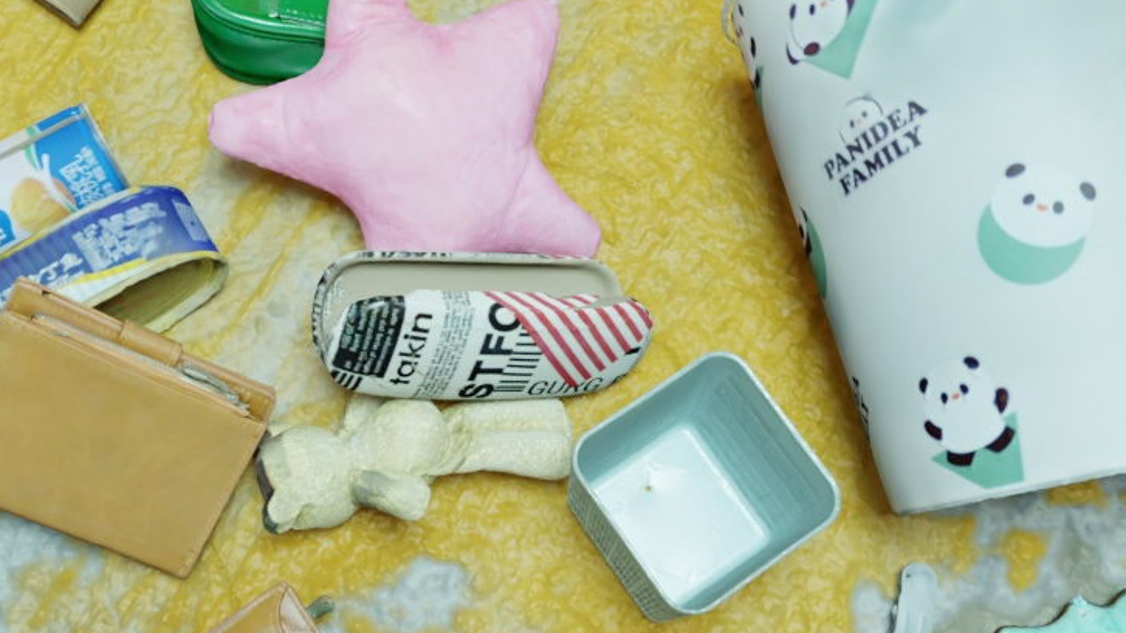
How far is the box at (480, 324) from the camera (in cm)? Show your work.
Edge pixels: (310, 324), (650, 331)
Real span ≈ 16.4 cm
Apparent span = √((650 − 310)² + (331 − 324)²) = 340 px
Focal length ≈ 1420 px
Depth = focal length × real span ÷ apparent span = 1420 × 16.4 ÷ 340 = 68.5 cm
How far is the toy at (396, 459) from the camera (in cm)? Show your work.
Edge pixels: (256, 473), (572, 442)
Real span ≈ 15.3 cm
Apparent span = √((572 − 256)² + (473 − 442)²) = 318 px
Depth = focal length × real span ÷ apparent span = 1420 × 15.3 ÷ 318 = 68.3 cm
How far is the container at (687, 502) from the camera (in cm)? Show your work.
Edge pixels: (600, 554), (789, 420)
Real span ≈ 10.6 cm
Apparent span = √((789 − 600)² + (554 − 420)²) = 232 px
Depth = focal length × real span ÷ apparent span = 1420 × 10.6 ÷ 232 = 64.9 cm
